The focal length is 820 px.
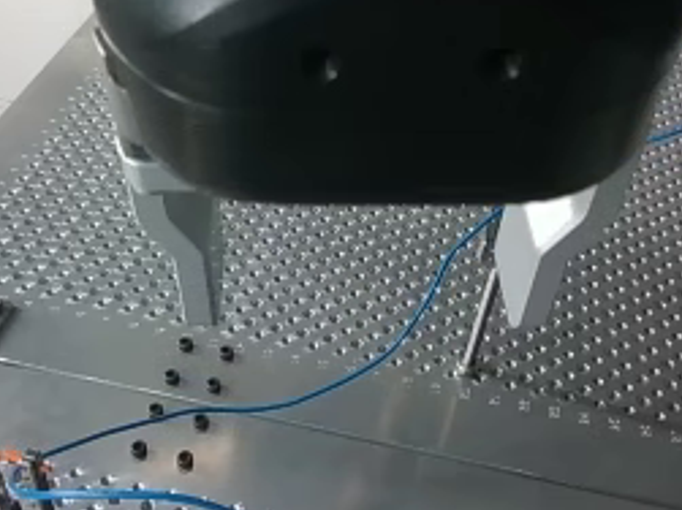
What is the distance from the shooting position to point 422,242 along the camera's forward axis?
684 mm

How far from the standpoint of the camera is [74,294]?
1.989 feet

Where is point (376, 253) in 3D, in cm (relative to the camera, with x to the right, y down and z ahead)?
(2.8, -0.1, 66.8)

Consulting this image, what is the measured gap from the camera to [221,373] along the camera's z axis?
1.849 ft

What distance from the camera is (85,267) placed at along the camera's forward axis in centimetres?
62.8

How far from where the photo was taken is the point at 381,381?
0.571 metres

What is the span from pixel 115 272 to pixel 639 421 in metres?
0.392

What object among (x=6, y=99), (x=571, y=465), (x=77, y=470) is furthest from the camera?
(x=6, y=99)

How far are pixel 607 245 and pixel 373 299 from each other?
0.212 meters

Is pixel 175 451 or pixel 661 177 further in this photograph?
pixel 661 177

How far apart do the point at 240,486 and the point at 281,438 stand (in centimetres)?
4.4

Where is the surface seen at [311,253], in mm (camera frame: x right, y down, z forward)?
(-24, -1, 661)

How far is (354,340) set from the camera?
59.7 cm

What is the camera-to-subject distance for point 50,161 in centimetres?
72.2

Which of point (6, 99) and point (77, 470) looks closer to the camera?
point (77, 470)

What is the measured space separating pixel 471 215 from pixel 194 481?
1.121ft

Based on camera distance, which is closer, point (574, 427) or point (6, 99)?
point (574, 427)

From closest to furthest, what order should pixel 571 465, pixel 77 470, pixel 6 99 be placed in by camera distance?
pixel 77 470 → pixel 571 465 → pixel 6 99

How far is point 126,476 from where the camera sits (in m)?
0.497

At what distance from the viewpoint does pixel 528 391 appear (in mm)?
576

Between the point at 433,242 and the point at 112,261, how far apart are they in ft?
0.849

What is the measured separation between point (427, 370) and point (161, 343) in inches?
7.44

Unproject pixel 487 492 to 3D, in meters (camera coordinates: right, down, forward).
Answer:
(0.091, 0.147, 0.514)
